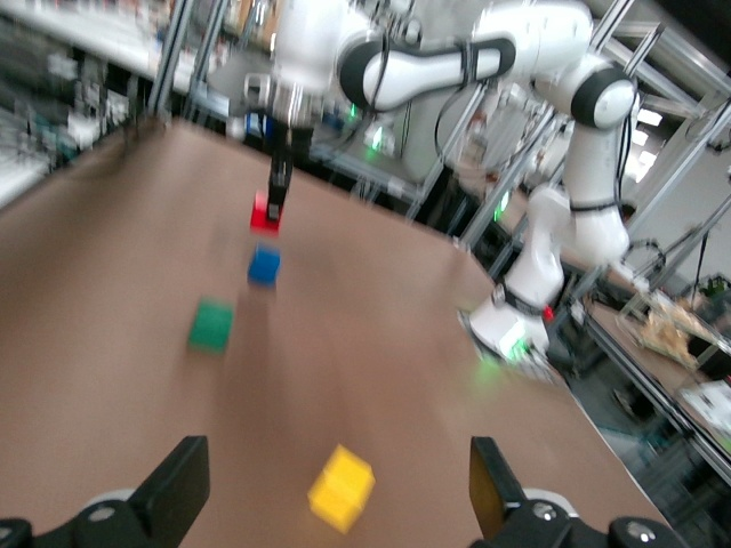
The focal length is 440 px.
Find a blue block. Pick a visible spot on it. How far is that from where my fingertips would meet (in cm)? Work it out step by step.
Where the fingertips would meet: at (341, 446), depth ~ 16.4 cm
Blue block: at (265, 262), depth ~ 84.0 cm
Ahead = object depth - fingertip depth = 84.0 - 16.4 = 67.6 cm
Right of the fingertips ~ -18.6 cm
Down from the fingertips ~ -9.4 cm
Distance = sqrt(ahead**2 + right**2 + down**2) = sqrt(67.6**2 + (-18.6)**2 + (-9.4)**2) = 70.7 cm
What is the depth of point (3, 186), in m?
0.727
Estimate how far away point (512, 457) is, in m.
0.761
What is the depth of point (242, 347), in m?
0.675
